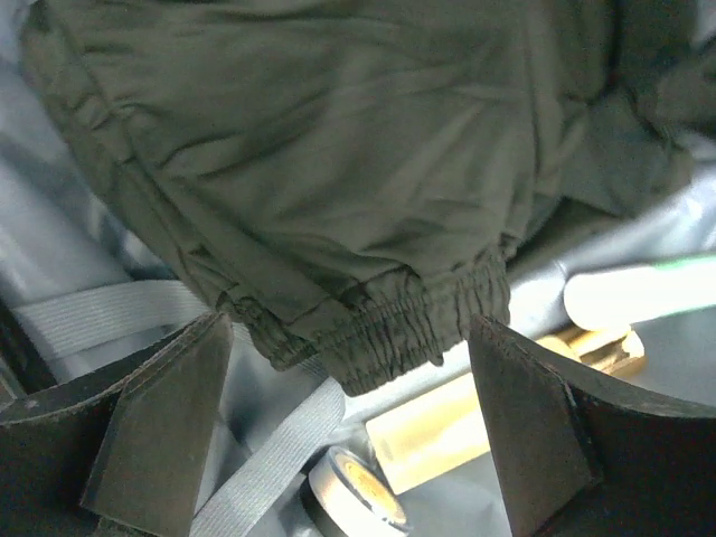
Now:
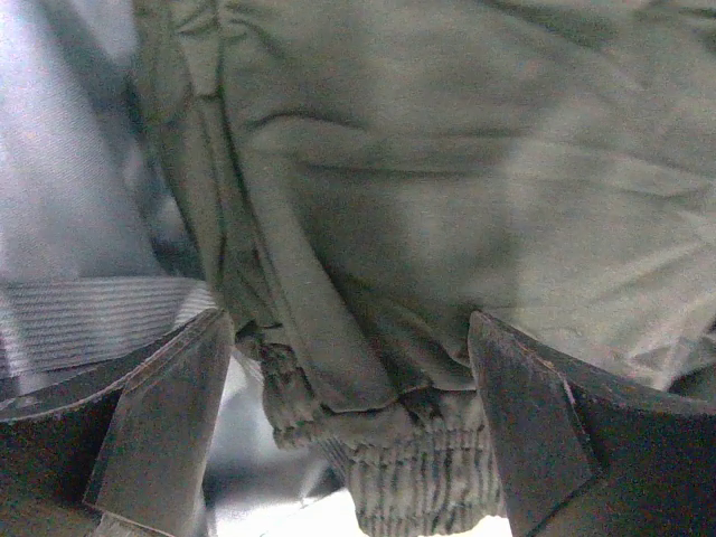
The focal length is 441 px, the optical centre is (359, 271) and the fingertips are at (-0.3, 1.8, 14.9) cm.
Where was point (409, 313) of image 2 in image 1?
[317, 238]
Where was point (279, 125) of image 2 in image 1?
[179, 157]
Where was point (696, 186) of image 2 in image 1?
[460, 70]
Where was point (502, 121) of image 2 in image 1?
[316, 87]
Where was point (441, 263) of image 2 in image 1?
[319, 194]
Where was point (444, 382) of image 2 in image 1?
[364, 275]
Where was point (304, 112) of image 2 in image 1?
[192, 142]
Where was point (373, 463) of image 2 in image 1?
[332, 345]
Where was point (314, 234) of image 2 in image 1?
[231, 215]
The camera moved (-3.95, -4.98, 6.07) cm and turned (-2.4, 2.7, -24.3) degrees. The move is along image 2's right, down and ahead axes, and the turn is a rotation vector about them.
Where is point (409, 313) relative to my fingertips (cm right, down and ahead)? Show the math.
Same point in image 1: (317, 238)
Lens distortion: small
With the camera's turn undone = (317, 238) rotated by (2.4, -2.7, 24.3) degrees = (318, 201)
Disparity in y = 201 − 313 = -112 px
Pixels from centre = 201 − 271 = -70 px
Depth = (focal length × move down − pixels from centre × move ahead) / disparity = (441 × (-4.98) − (-70) × 6.07) / (-112) = (-2196.18 − (-424.9)) / (-112) = -1771.28 / (-112) = 15.8 cm
Right of the camera = (x − centre x) × depth / focal length = (409 − 359) × 15.8 / 441 = 1.8 cm
Down from the camera = (y − centre y) × depth / focal length = (313 − 271) × 15.8 / 441 = 1.5 cm
Offset = (right, down, depth) − fingertips = (1.8, 1.5, 15.8) − (-0.3, 1.8, 14.9) = (2.1, -0.3, 0.9) cm
Between the fingers? maybe
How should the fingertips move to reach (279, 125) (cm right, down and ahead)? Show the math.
Same point in image 1: (179, 157)
Lens distortion: small
With the camera's turn undone = (179, 157) rotated by (2.4, -2.7, 24.3) degrees = (221, 64)
Disparity in y = 64 − 125 = -61 px
Pixels from centre = 64 − 271 = -207 px
Depth = (focal length × move down − pixels from centre × move ahead) / disparity = (441 × (-4.98) − (-207) × 6.07) / (-61) = (-2196.18 − (-1256.49)) / (-61) = -939.69 / (-61) = 15.4 cm
Right of the camera = (x − centre x) × depth / focal length = (279 − 359) × 15.4 / 441 = -2.8 cm
Down from the camera = (y − centre y) × depth / focal length = (125 − 271) × 15.4 / 441 = -5.1 cm
Offset = (right, down, depth) − fingertips = (-2.8, -5.1, 15.4) − (-0.3, 1.8, 14.9) = (-2.5, -6.9, 0.5) cm
Between the fingers? no
